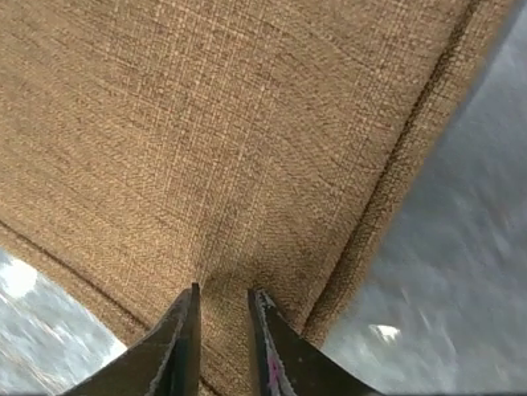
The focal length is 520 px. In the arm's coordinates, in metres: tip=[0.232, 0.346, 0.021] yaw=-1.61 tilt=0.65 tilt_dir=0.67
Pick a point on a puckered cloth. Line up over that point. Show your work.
Puckered cloth: at (180, 82)
Where the gripper would land: (232, 293)
Offset right in the picture: about -0.013 m
Offset up in the picture: about 0.061 m
Picture right, in the arm's axes = (cos(yaw), sin(yaw)) = (cos(-1.61), sin(-1.61)) = (-0.039, -0.999)
Picture up, in the arm's axes = (-sin(yaw), cos(yaw)) = (0.999, -0.039)
Move = offset right * picture right + offset up * picture up = -0.013 * (-0.039, -0.999) + 0.061 * (0.999, -0.039) = (0.061, 0.011) m
Goal = tip + move = (0.232, 0.346) + (0.061, 0.011) = (0.293, 0.357) m
Distance to move = sqrt(0.061^2 + 0.011^2) = 0.062 m
Lined up to begin with (within 0.02 m)? 0.062 >= 0.02, so no
